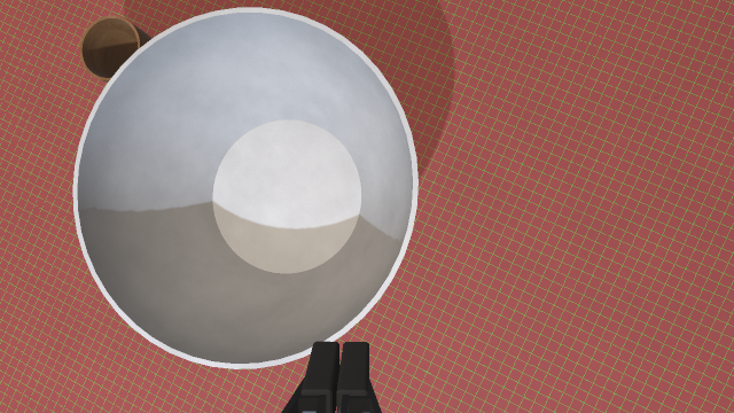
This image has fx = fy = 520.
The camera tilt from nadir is 9 degrees.
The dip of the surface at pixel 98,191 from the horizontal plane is 76 degrees.
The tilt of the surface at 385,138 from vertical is 26 degrees.
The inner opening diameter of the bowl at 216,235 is 22.5 centimeters.
